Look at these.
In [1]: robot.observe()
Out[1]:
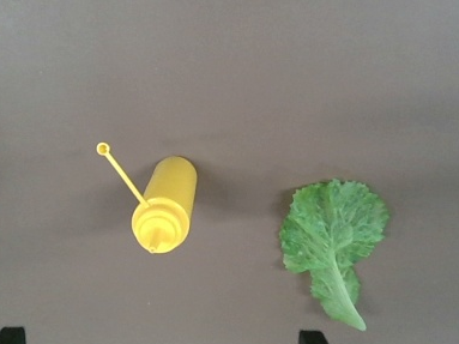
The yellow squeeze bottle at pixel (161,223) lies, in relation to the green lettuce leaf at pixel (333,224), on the left side of it in the image.
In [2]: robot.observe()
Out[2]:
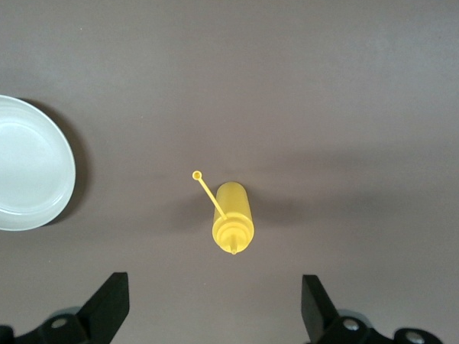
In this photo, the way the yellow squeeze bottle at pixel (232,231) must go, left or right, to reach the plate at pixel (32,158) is left.
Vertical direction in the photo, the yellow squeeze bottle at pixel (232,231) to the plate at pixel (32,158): up.
